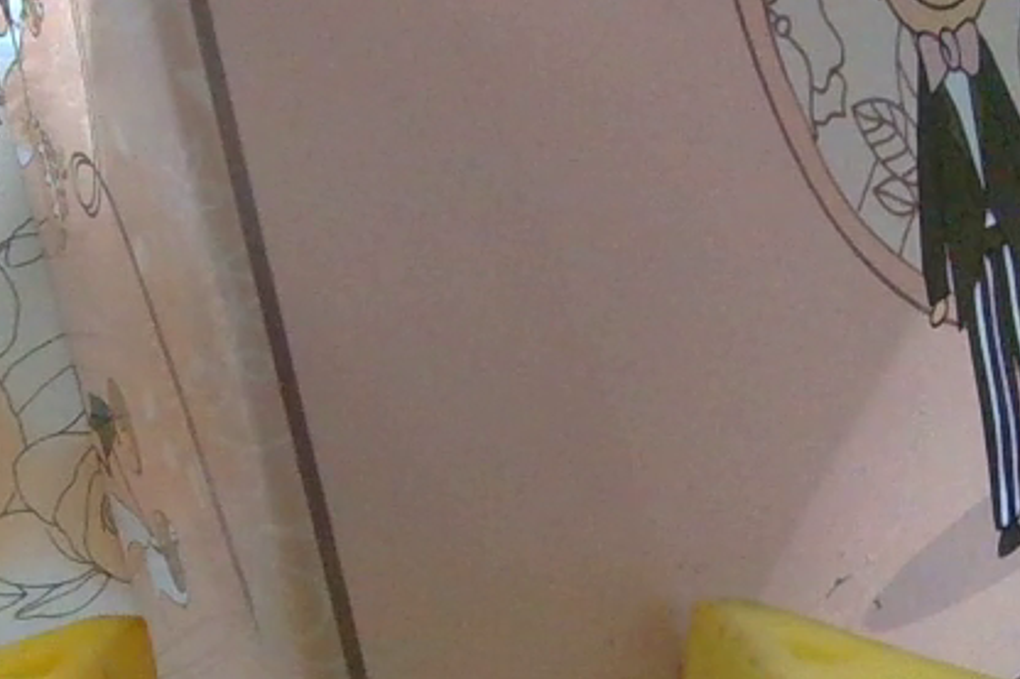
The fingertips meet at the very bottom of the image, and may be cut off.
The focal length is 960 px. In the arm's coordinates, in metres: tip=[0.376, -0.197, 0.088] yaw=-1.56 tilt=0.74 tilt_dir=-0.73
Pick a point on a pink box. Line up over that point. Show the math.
Pink box: pixel (516, 209)
Going straight down, the gripper lands at: (419, 657)
Error right in the image: about 0.002 m
Error up in the image: about 0.043 m
Image right, in the arm's axes = (cos(yaw), sin(yaw)) = (cos(-1.56), sin(-1.56)) = (0.011, -1.000)
Image up, in the arm's axes = (-sin(yaw), cos(yaw)) = (1.000, 0.011)
Move = error right * image right + error up * image up = 0.002 * (0.011, -1.000) + 0.043 * (1.000, 0.011) = (0.043, -0.002) m
New position = tip + move = (0.376, -0.197) + (0.043, -0.002) = (0.419, -0.199) m
Distance to move = sqrt(0.043^2 + (-0.002)^2) = 0.043 m
Lined up to begin with (within 0.02 m)? 0.043 >= 0.02, so no
